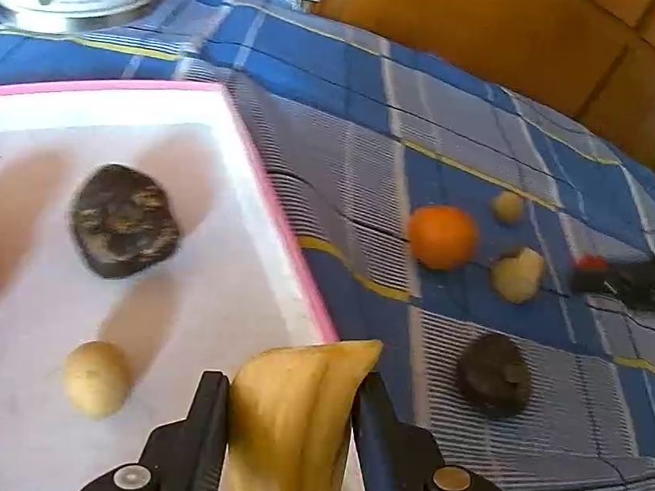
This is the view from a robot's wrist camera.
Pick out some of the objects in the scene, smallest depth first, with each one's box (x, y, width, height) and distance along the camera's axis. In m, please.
- small beige potato: [64, 341, 68, 78], 0.154 m
- dark brown mushroom: [69, 164, 111, 115], 0.195 m
- dark brown mushroom: [456, 332, 76, 84], 0.217 m
- small beige potato: [491, 246, 55, 58], 0.276 m
- small beige potato: [491, 190, 33, 35], 0.340 m

